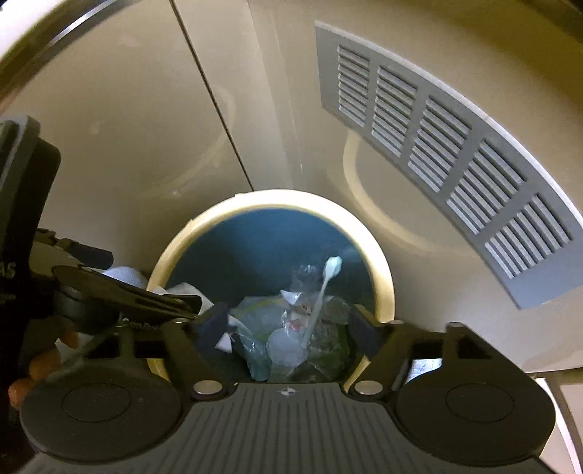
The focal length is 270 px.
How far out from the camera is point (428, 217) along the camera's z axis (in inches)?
7.57

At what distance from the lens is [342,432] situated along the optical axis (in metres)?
0.04

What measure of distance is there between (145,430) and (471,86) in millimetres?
170

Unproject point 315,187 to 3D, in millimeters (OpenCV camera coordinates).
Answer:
(37, -81, 382)

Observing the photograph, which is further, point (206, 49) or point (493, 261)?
point (206, 49)

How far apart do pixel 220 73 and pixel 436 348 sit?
29.2cm

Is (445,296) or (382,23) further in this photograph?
(445,296)

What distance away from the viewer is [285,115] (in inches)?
12.18

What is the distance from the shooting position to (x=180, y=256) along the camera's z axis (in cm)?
32.6

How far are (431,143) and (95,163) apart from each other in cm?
30.0

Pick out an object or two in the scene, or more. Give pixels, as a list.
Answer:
- thin cotton swab (322, 291)

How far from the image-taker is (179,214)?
0.36 m

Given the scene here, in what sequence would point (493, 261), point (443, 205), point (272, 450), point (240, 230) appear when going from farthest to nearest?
point (240, 230)
point (443, 205)
point (493, 261)
point (272, 450)

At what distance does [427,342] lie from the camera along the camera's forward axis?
3.12 inches

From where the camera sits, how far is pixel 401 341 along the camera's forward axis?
0.262 feet

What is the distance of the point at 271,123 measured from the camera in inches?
13.13

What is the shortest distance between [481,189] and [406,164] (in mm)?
64

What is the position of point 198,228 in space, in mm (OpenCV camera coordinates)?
(-115, -20, 331)
